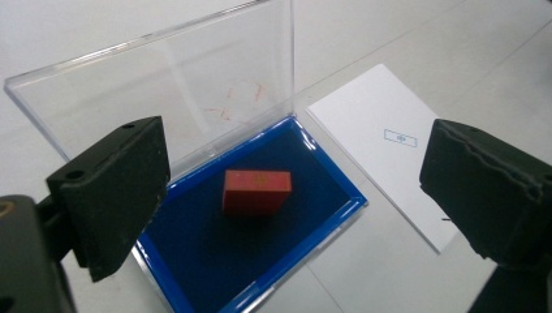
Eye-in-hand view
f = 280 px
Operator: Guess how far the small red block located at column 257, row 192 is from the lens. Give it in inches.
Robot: 5.6 inches
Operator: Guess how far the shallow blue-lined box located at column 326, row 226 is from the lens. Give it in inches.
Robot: 7.0 inches
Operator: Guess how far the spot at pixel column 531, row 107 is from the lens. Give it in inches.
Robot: 12.0 inches
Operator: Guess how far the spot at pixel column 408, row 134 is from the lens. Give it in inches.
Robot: 9.8 inches
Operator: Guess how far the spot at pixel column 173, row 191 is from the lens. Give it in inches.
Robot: 6.6 inches
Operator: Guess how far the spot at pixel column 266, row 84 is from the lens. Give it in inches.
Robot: 8.1 inches
